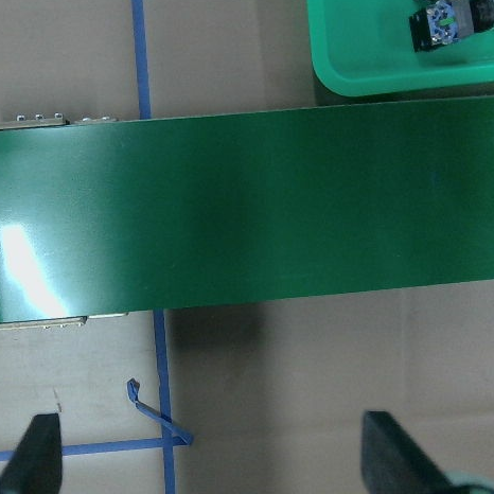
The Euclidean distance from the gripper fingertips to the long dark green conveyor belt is 0.241 metres.
